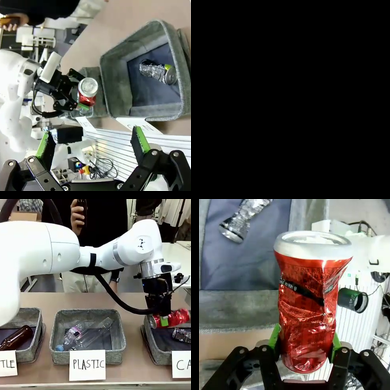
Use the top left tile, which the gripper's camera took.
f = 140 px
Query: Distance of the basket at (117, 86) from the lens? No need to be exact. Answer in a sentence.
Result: The estimated depth of the basket at (117, 86) from the camera is 52cm.
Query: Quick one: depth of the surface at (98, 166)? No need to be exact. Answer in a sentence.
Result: By my estimate, the surface at (98, 166) is 98cm from the camera.
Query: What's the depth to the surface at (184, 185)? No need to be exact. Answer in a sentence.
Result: The camera sees the surface at (184, 185) at a depth of 7cm.
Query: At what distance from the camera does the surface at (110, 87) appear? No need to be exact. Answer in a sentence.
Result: Along the camera's viewing axis, the surface at (110, 87) is 51cm out.
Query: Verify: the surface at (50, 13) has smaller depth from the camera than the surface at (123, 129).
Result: no
